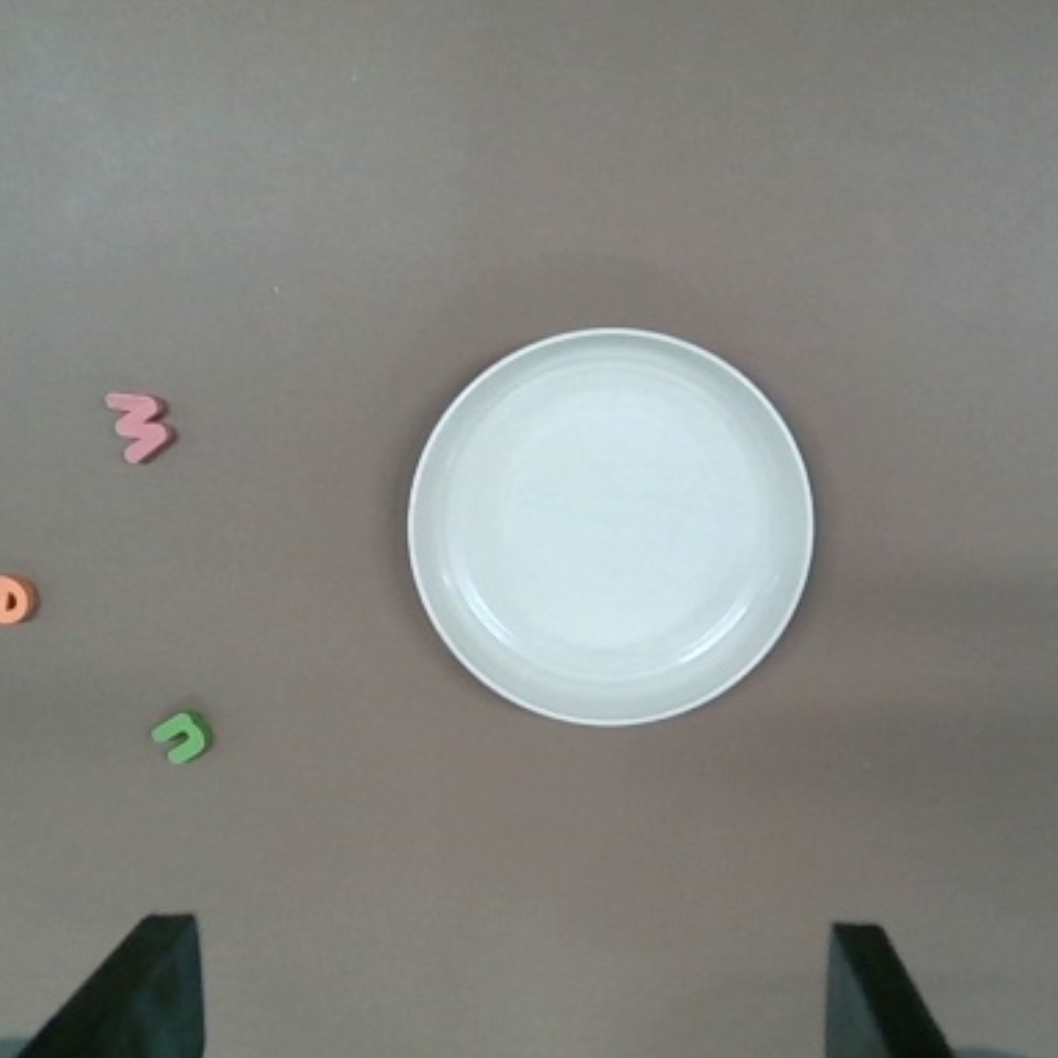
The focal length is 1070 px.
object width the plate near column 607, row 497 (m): 0.198
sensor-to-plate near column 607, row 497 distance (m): 0.540
